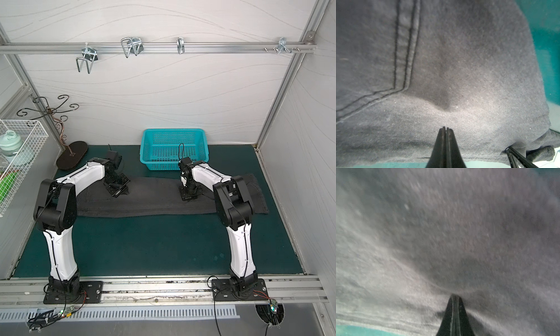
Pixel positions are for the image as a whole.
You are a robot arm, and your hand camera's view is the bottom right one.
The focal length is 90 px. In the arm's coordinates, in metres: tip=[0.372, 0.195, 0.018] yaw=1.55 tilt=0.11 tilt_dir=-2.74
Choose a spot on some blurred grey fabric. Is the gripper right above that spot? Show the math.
Blurred grey fabric: at (433, 226)
Spot straight below the gripper: (452, 302)
Gap right in the image ≈ -0.015 m
Gap up in the image ≈ 0.073 m
Image right, in the arm's axes = (cos(yaw), sin(yaw)) = (cos(1.55), sin(1.55)) = (0.021, 1.000)
Image up, in the arm's axes = (-sin(yaw), cos(yaw)) = (-1.000, 0.021)
Move = gap right * image right + gap up * image up = -0.015 * (0.021, 1.000) + 0.073 * (-1.000, 0.021) = (-0.073, -0.013) m
Goal = tip + move = (0.372, 0.195) + (-0.073, -0.013) = (0.299, 0.182) m
Length of the move = sqrt((-0.073)^2 + (-0.013)^2) = 0.074 m
Lined up (within 0.02 m)? 0.074 >= 0.02, so no
